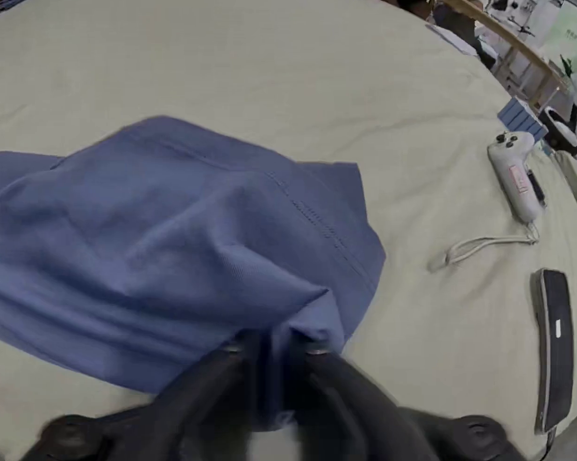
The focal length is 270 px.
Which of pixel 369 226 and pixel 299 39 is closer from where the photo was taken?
pixel 369 226

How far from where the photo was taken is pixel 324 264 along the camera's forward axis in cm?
12.9

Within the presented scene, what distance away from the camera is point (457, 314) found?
6.08 inches

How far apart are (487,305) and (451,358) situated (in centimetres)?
5.9

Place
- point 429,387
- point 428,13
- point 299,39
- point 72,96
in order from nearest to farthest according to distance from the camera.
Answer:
point 429,387
point 72,96
point 299,39
point 428,13

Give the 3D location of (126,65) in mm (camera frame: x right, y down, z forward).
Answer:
(-168, -171, 206)

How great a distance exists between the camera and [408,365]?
0.436 feet

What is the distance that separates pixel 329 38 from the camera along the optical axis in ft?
1.043

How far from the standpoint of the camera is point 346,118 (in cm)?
22.1

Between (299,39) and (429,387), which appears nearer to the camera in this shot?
(429,387)

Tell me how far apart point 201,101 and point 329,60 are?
17.5cm

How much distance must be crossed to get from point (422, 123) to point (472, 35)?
218.9 centimetres

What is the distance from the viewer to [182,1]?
32.7 cm

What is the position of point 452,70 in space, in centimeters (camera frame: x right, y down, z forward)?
(33.9, -31.5, 40.6)

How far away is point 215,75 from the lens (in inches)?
8.53

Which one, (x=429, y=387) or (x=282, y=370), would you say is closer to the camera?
(x=282, y=370)

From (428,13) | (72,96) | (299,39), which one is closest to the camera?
(72,96)

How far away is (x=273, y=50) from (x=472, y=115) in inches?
11.94

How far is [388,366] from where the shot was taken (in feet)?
0.429

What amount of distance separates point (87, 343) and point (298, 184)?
5.29 inches

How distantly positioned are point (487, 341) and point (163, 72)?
0.358m

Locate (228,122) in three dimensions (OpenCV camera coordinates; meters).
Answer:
(-0.045, -0.083, 0.189)

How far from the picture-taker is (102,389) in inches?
3.64
